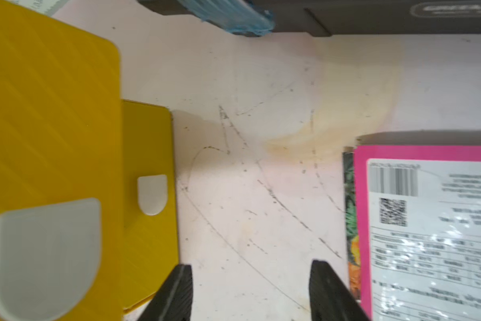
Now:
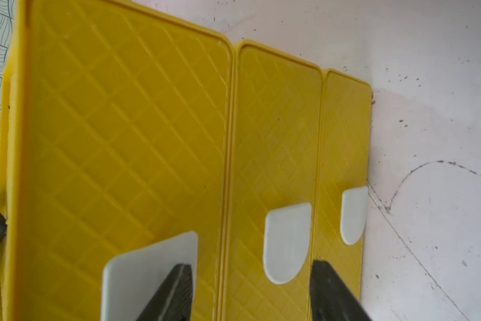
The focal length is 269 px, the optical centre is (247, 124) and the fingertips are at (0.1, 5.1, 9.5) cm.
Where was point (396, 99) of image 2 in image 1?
[182, 114]
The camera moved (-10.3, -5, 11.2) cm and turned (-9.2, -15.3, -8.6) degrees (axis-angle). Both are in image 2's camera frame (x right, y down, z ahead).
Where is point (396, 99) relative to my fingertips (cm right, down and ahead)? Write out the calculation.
Match in image 1: (182, 114)
Lens distortion: small
Corrected for the turn = (182, 114) rotated by (9.2, 15.3, 8.6) degrees = (260, 67)
Disparity in x = 260 - 396 = -136 px
Pixels from centre = 260 - 247 = 13 px
Depth = (focal length * move right - pixels from centre * move ahead) / disparity = (269 * (-10.3) - 13 * 11.2) / (-136) = (-2770.7 - 145.6) / (-136) = -2916.3 / (-136) = 21.4 cm
Right of the camera = (x - centre x) * depth / focal length = (396 - 247) * 21.4 / 269 = 11.9 cm
Down from the camera = (y - centre y) * depth / focal length = (99 - 124) * 21.4 / 269 = -2.0 cm
From the fingertips = (right, down, depth) - fingertips = (11.9, -2.0, 21.4) - (0.1, 5.1, 9.5) = (11.8, -7.1, 11.9) cm
Would closing now pinch that exact spot? no
